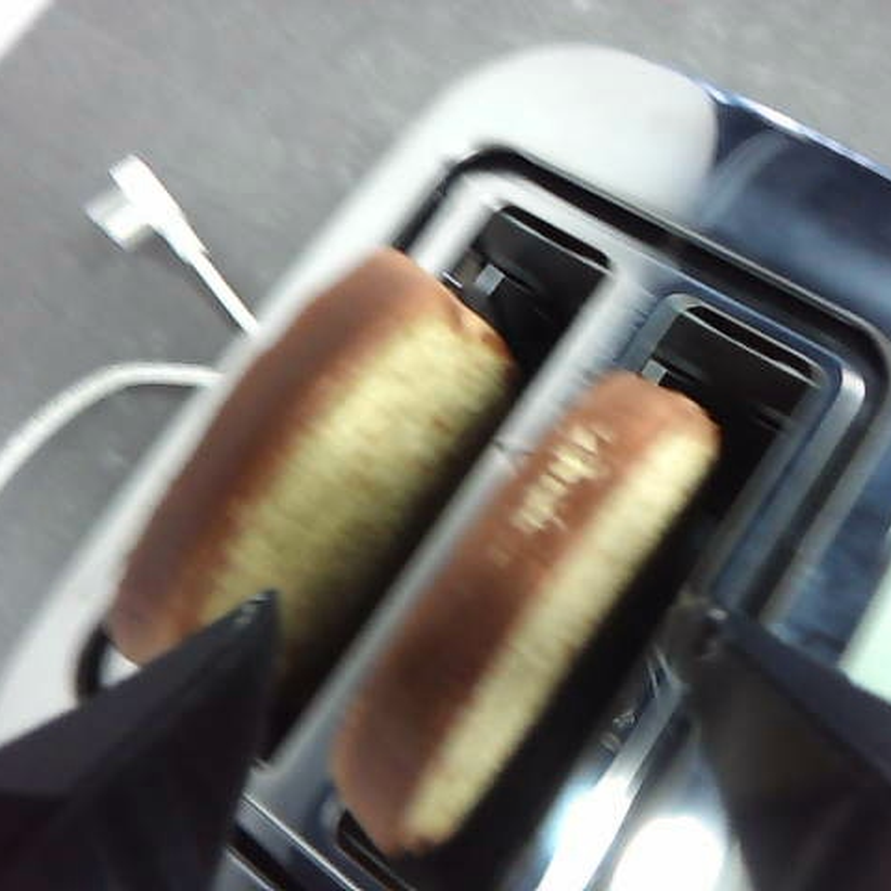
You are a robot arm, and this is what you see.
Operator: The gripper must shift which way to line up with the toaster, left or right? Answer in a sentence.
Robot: For alignment with the toaster, the direction of travel is right.
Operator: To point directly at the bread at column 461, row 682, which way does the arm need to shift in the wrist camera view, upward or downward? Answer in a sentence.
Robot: Seen from the hand camera, aiming at the bread at column 461, row 682 calls for a shift down.
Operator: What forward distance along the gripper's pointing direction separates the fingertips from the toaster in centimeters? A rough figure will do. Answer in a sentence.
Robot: Projected onto the approach axis, the distance from the fingertips to the toaster comes to 10 cm.
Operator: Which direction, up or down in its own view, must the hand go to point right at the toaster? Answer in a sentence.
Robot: Judging by the wrist camera, the tool tip reaches alignment with the toaster by moving up.
